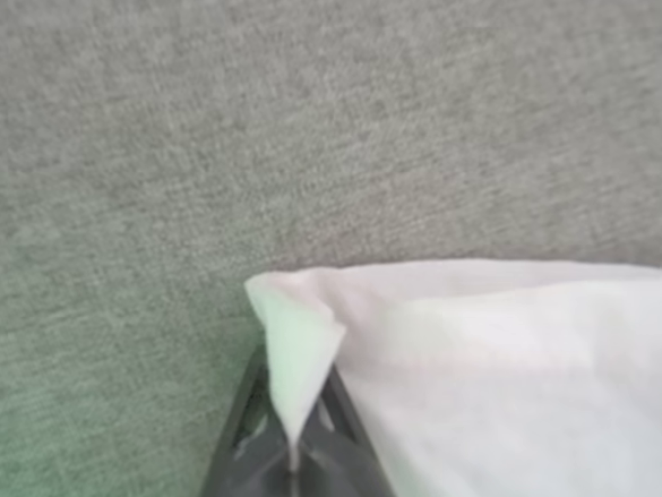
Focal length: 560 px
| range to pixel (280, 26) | 10 centimetres |
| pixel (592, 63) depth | 12 centimetres |
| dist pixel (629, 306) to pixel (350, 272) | 5 centimetres |
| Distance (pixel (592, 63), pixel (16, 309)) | 12 centimetres |
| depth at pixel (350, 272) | 10 centimetres |
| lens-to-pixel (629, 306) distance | 11 centimetres |
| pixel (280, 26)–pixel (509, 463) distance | 9 centimetres |
